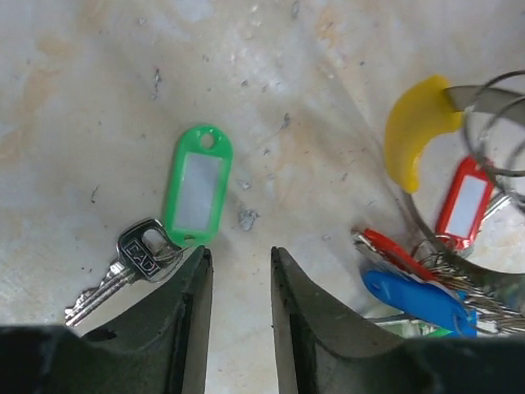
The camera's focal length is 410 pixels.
Question: In the camera image, is it false that the red tag near (460, 218) isn't on the green tag near (203, 160)'s right?
Answer: yes

Question: In a photo editor, should I drag the red tag near (460, 218) left or right to bring it horizontally closer to the green tag near (203, 160)?
Answer: left

